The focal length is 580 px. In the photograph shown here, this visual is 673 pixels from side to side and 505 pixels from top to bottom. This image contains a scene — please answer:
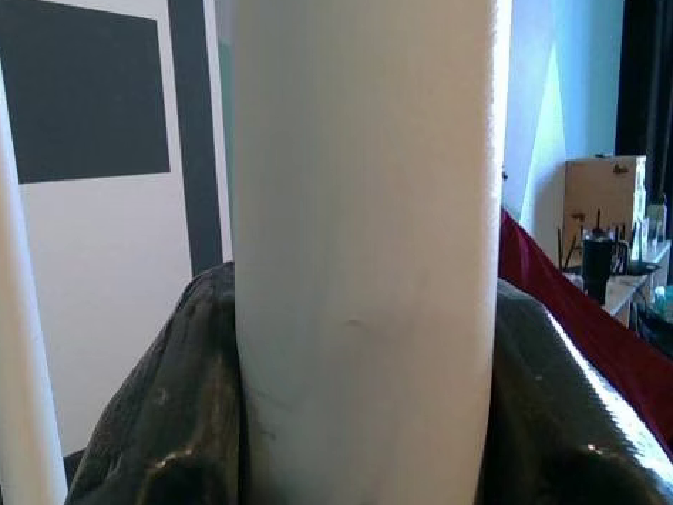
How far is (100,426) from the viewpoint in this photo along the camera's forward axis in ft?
0.20

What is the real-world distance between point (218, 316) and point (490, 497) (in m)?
0.04

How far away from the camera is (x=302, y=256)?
0.06m

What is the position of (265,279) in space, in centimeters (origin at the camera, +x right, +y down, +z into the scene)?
(-0.8, 0.3, 6.3)

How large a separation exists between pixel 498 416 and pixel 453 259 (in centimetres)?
1.8

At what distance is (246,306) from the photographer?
0.07 meters

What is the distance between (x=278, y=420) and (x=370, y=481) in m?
0.01

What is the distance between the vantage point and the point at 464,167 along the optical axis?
6.1 centimetres

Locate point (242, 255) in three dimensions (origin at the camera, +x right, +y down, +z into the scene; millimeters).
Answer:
(-11, 0, 66)

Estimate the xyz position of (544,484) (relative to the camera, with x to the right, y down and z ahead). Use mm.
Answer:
(20, 23, 57)

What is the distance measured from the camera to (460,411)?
0.06 m

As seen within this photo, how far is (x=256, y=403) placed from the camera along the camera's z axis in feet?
0.21

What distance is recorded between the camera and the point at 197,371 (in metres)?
0.06

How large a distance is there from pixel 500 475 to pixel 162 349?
4.0 centimetres

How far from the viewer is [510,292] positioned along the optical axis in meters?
0.08

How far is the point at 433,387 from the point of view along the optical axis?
0.06m

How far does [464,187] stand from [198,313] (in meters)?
0.04

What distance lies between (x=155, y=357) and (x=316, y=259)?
23 mm
